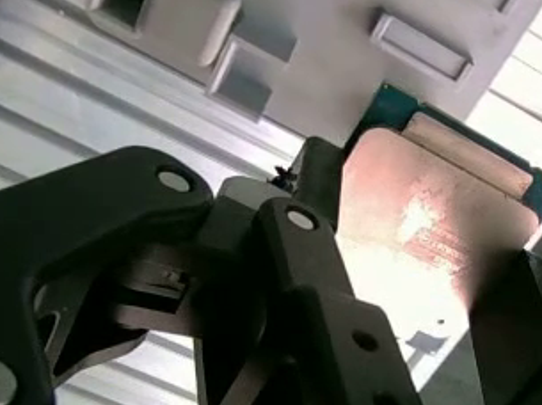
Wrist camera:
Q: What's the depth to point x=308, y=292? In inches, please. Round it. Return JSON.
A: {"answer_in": 4}
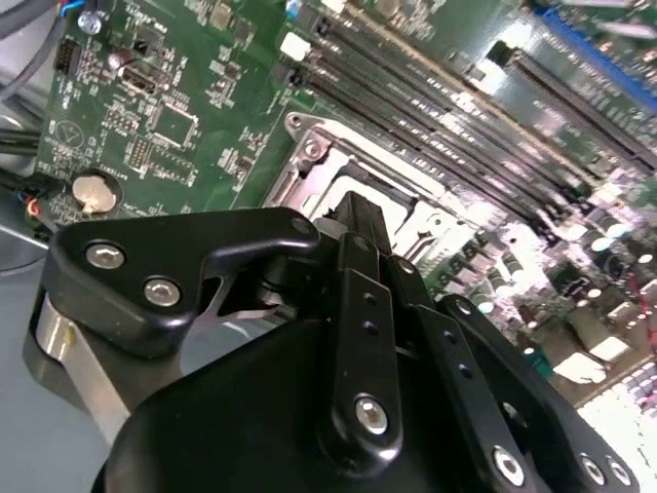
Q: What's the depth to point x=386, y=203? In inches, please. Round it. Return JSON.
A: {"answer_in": 8}
